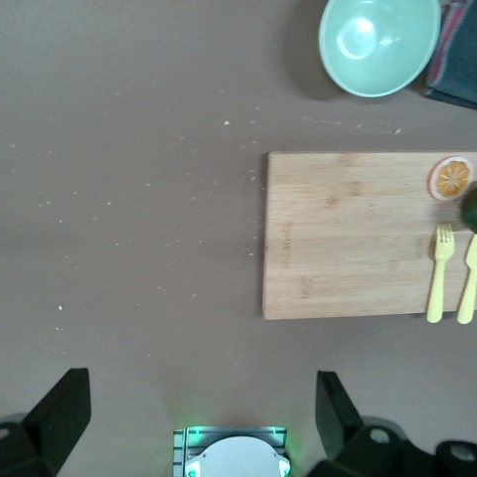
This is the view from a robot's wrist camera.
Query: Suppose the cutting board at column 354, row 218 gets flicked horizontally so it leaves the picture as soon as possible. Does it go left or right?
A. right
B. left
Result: A
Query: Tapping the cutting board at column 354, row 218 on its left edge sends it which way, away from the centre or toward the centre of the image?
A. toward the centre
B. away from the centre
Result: B
